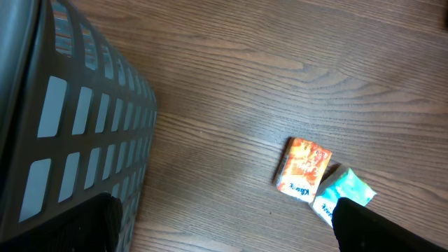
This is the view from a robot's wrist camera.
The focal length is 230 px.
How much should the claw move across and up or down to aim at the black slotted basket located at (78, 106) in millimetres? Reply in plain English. Needs 77 mm left and 29 mm up to point at the black slotted basket located at (78, 106).
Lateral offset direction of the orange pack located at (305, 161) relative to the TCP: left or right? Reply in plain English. Right, that's it.
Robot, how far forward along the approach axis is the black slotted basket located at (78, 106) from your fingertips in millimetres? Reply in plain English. Approx. 42 mm.
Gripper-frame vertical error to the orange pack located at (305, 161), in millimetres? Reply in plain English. In the end effector's frame, the vertical correction needed to align with the orange pack located at (305, 161) is 103 mm down.
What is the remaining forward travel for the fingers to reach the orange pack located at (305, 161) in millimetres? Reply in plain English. About 182 mm along the axis.
